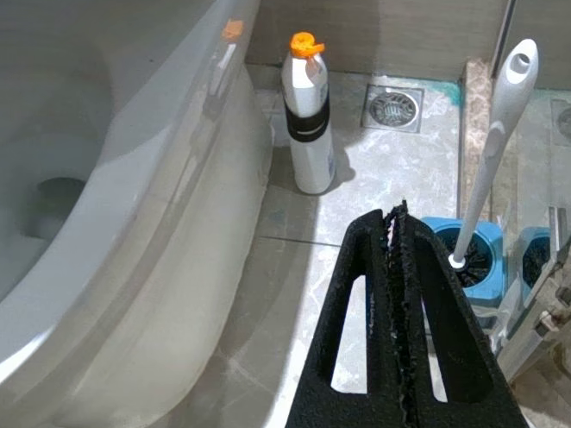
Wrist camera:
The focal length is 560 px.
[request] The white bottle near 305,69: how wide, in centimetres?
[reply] 5.4 cm
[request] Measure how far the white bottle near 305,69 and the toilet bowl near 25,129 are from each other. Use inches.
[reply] 12.2 in
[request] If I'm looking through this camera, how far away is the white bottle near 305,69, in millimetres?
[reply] 658 mm
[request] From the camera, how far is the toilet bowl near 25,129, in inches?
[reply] 22.7 in
